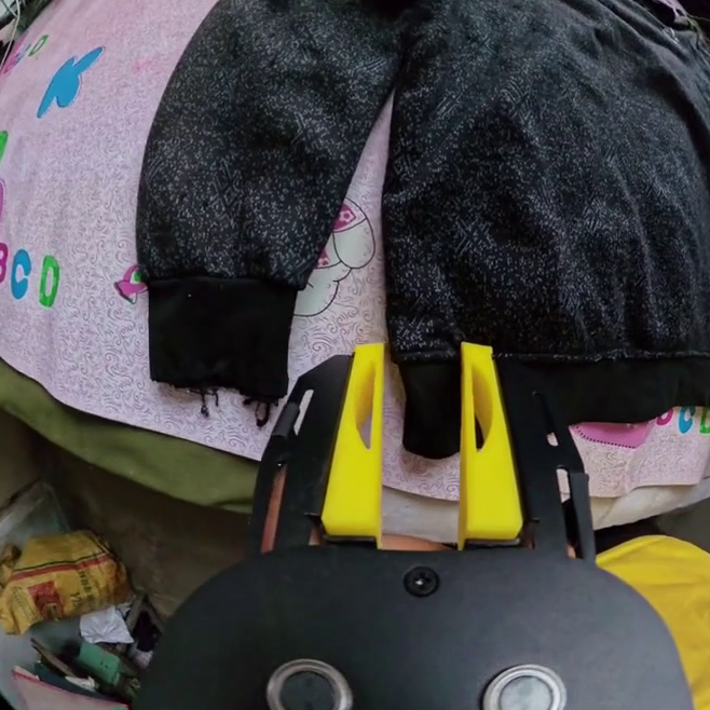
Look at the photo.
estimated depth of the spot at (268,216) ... 154 millimetres
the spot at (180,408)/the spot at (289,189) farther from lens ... the spot at (180,408)
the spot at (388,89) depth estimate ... 146 millimetres
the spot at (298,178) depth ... 152 millimetres
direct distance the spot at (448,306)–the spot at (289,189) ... 108 millimetres
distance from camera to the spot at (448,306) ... 151 millimetres
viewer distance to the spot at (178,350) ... 170 millimetres
